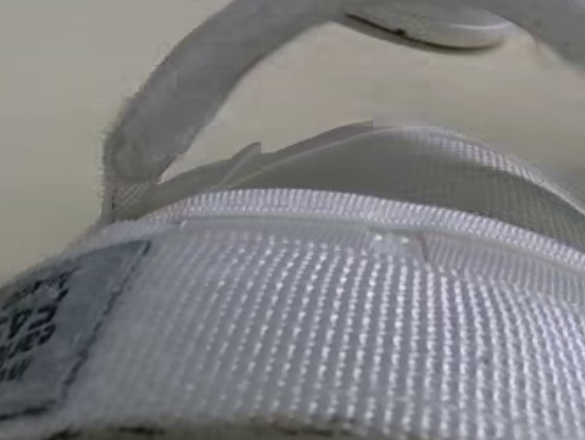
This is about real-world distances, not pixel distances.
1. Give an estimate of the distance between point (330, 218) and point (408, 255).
0.9cm
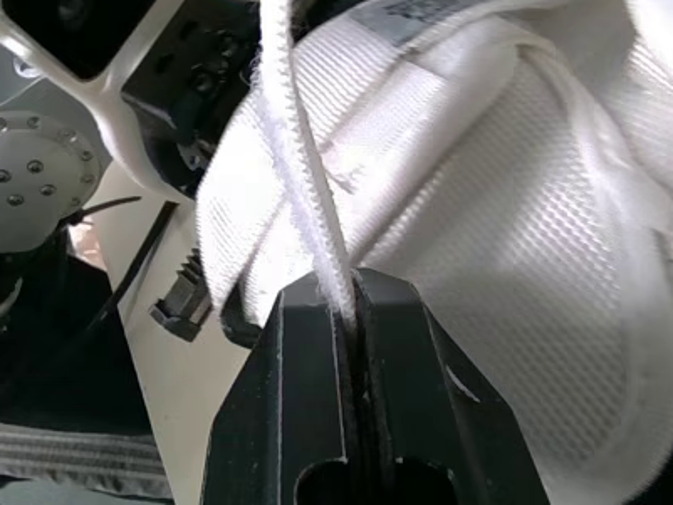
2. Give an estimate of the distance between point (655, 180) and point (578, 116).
1.5cm
